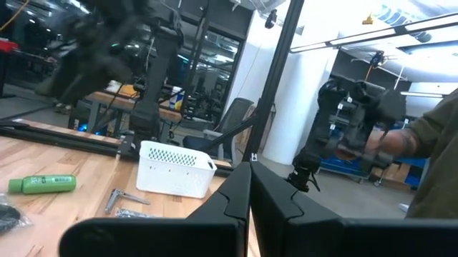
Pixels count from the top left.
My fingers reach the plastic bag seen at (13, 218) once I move 342 millimeters left, 191 millimeters down and 186 millimeters forward.
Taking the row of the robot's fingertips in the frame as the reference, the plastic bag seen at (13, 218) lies below it.
